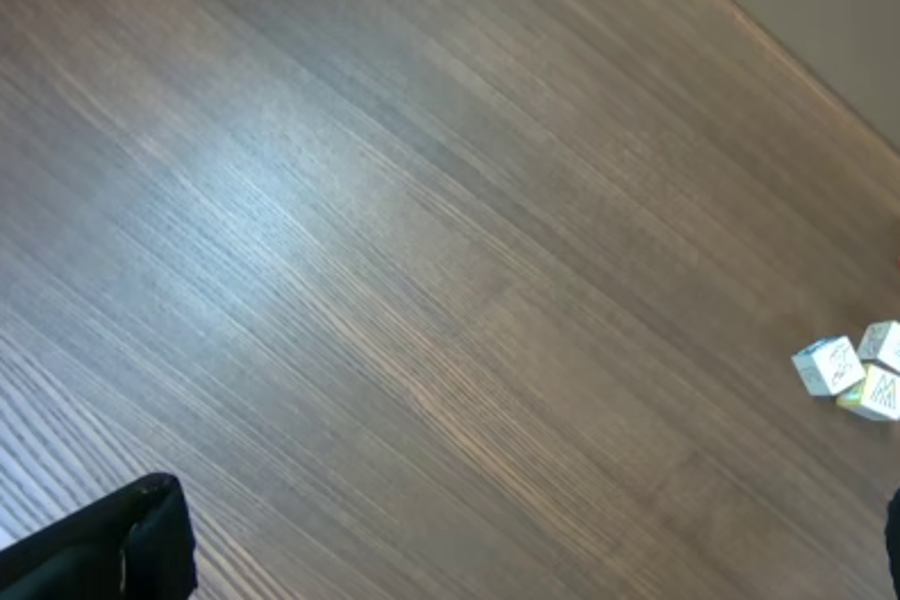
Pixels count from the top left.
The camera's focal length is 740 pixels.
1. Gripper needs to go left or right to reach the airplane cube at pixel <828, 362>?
right
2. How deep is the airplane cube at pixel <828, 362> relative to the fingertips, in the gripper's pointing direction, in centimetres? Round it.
34 centimetres
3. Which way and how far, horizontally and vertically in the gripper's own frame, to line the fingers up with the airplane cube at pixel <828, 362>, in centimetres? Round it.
18 centimetres right, 21 centimetres down
